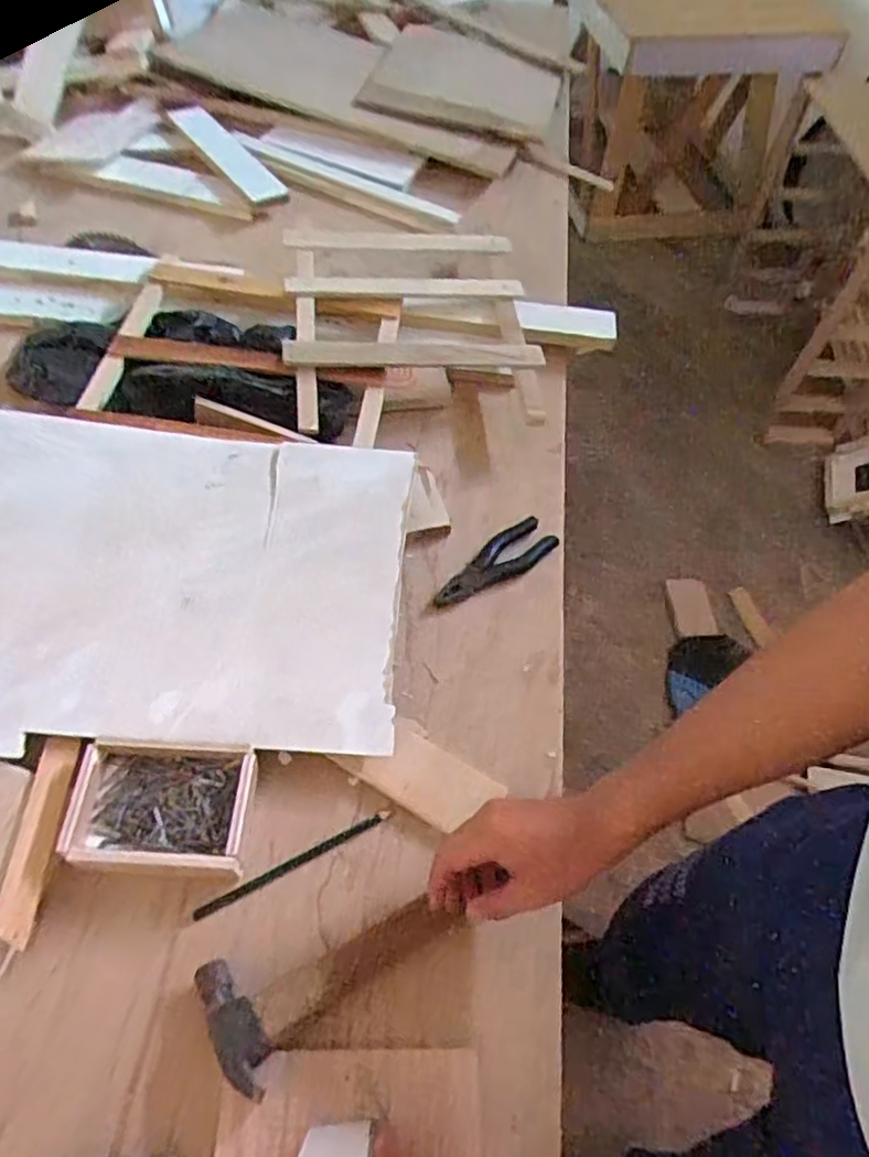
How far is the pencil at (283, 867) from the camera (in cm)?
56.6
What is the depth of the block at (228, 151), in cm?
109.5
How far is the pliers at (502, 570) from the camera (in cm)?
72.9
